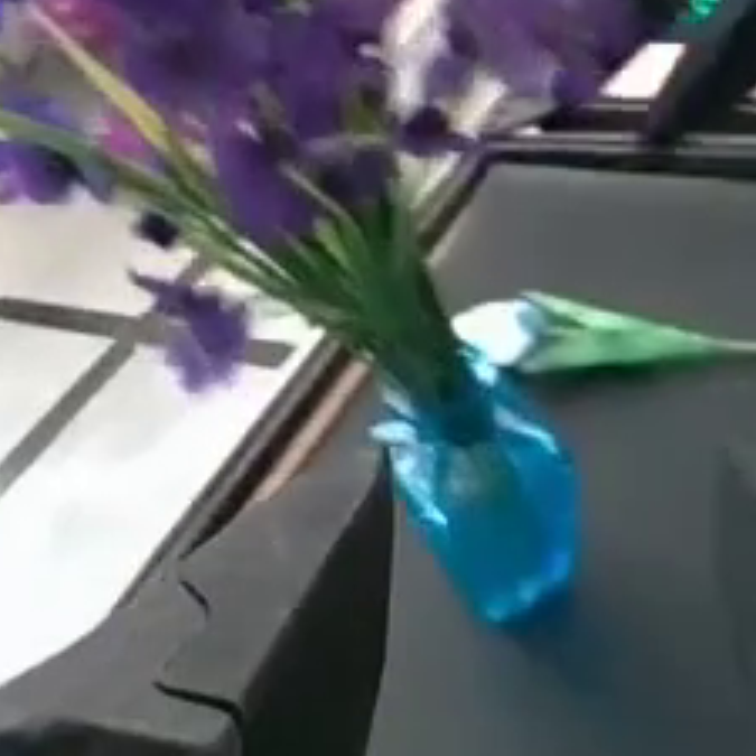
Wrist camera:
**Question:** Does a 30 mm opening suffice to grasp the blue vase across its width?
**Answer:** No

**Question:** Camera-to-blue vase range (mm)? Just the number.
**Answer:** 434

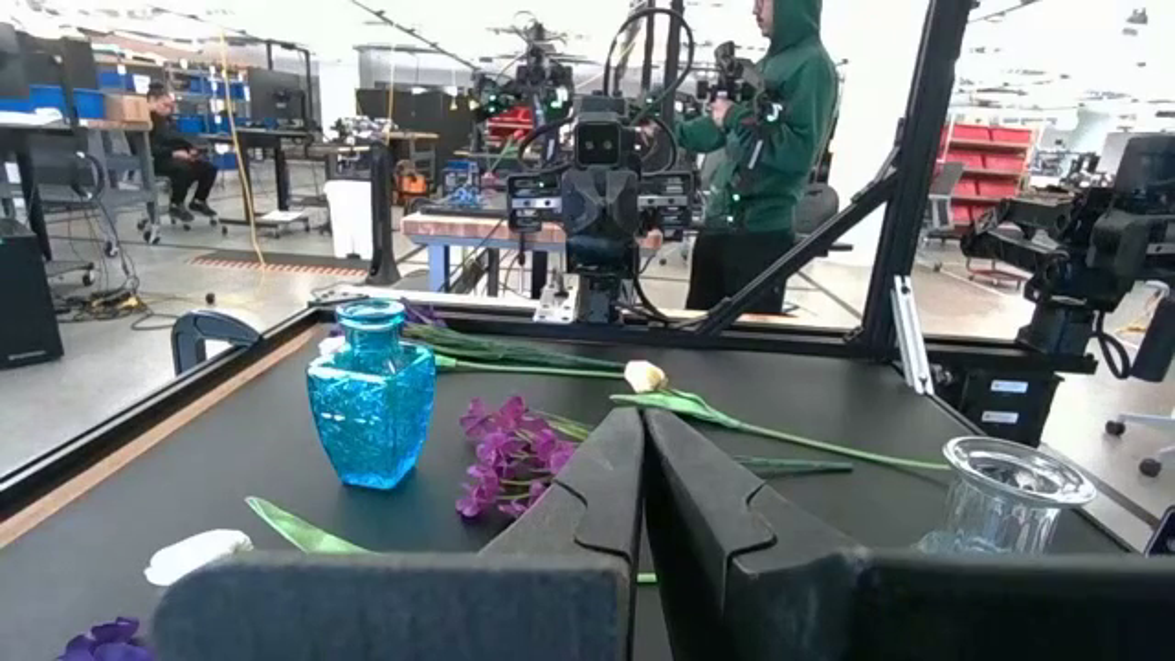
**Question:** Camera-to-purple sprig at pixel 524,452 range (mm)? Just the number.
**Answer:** 442

